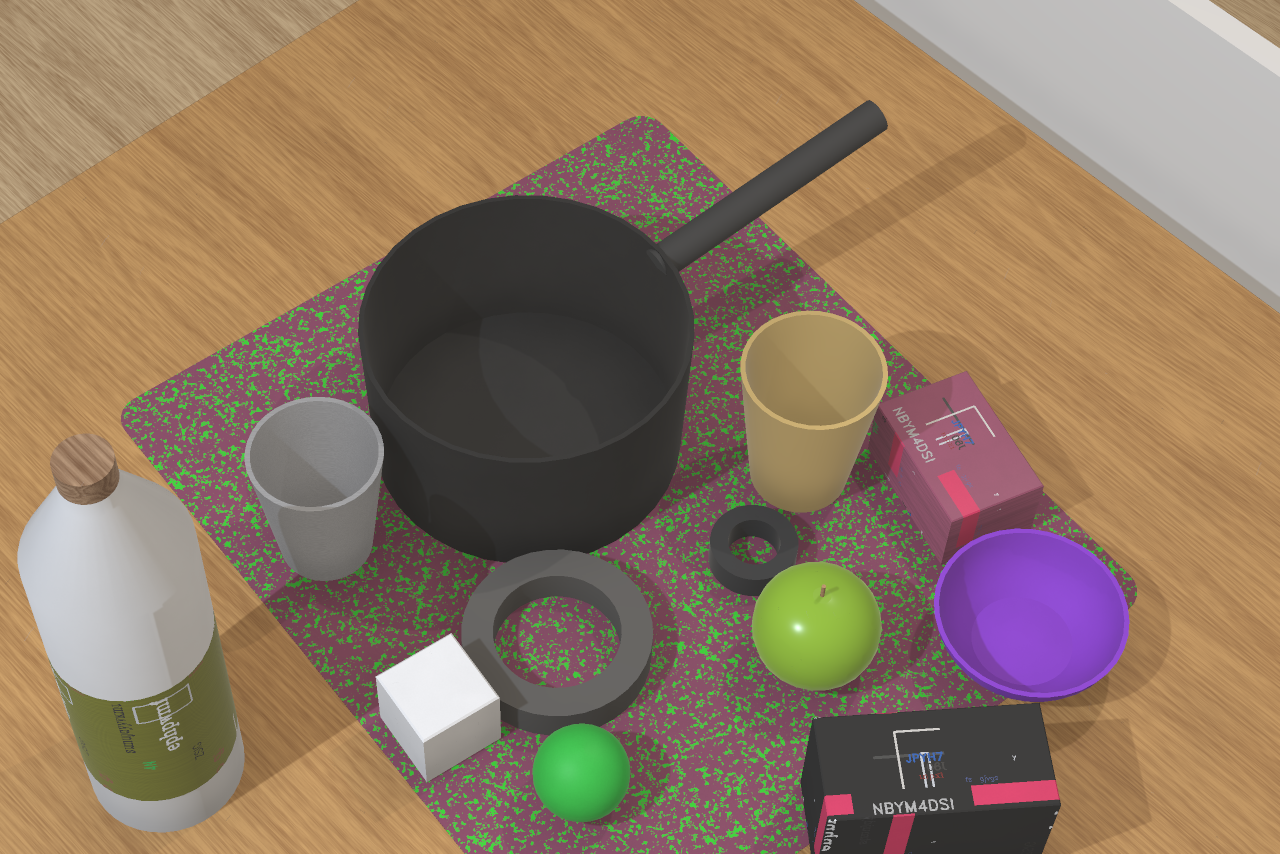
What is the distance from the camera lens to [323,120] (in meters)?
1.671

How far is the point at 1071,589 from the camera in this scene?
1.454m

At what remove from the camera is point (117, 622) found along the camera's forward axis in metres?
1.171

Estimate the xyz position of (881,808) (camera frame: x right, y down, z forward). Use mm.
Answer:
(130, 205, 1295)

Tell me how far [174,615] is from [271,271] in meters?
0.445

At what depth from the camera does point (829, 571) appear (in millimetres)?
1396

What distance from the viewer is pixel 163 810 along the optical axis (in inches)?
52.71

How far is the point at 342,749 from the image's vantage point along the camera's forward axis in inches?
54.89

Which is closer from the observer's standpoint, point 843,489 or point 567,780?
point 567,780

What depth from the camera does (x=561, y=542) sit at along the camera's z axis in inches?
57.22

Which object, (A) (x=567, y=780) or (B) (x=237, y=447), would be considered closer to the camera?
(A) (x=567, y=780)

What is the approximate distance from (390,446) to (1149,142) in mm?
587

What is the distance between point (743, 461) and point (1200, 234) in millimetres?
394

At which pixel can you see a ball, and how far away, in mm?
(581, 772), 1332 mm

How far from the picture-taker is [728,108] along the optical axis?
5.544ft

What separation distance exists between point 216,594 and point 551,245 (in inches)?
11.88

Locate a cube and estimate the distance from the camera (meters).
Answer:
[439,707], 1.354 meters

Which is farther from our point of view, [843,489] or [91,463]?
[843,489]

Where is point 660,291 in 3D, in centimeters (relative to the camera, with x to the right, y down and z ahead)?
(1.3, -8.4, 148.8)
